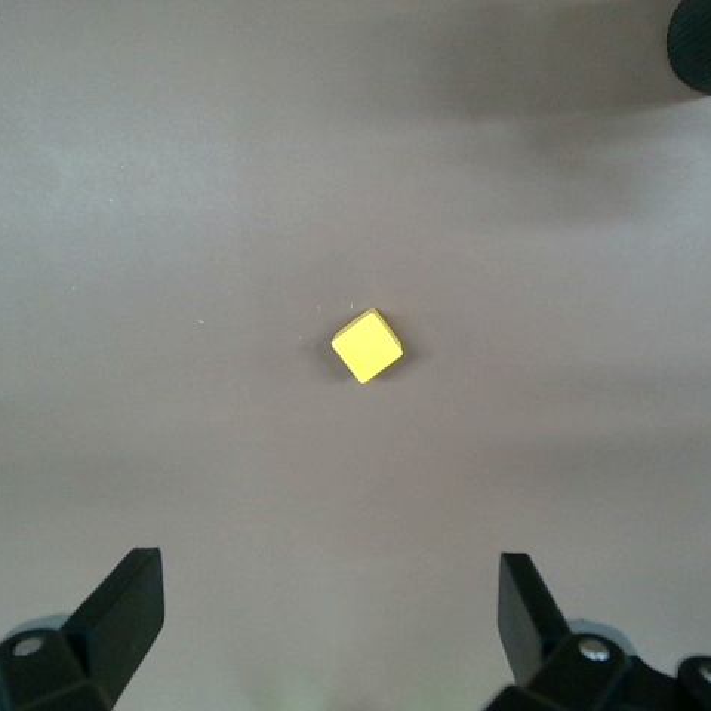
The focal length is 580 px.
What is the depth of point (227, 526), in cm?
62.1
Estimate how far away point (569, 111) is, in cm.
53.5
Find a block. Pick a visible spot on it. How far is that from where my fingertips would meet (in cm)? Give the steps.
Where the fingertips would meet: pixel (336, 566), depth ≈ 16.4 cm
Block: pixel (368, 345), depth ≈ 52.9 cm
Ahead = object depth − fingertip depth = 52.9 − 16.4 = 36.5 cm
Right of the fingertips ≈ 0.5 cm
Down from the fingertips ≈ -7.1 cm
Total distance = √(ahead² + right² + down²) = √(36.5² + 0.5² + (-7.1)²) = 37.2 cm
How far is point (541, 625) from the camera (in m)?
0.114
